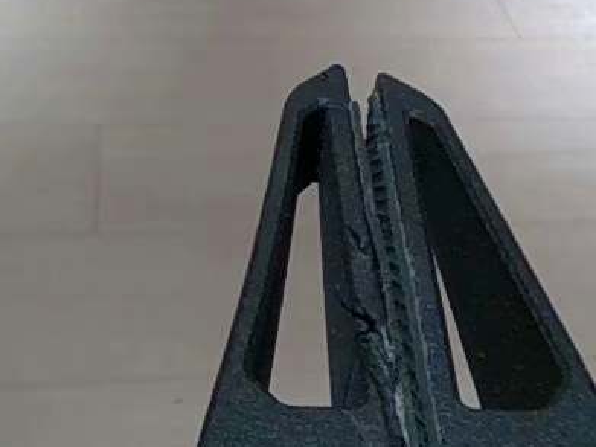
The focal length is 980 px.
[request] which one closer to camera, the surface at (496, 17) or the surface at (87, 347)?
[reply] the surface at (87, 347)
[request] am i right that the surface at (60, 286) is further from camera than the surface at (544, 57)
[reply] no
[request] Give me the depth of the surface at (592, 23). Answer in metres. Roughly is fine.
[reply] ~1.5 m
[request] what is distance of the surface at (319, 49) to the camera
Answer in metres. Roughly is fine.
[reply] ~1.3 m
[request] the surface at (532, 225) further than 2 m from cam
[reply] no
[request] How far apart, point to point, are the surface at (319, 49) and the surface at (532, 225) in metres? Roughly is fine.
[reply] ~0.4 m
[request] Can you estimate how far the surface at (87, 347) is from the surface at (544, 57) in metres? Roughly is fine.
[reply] ~0.8 m
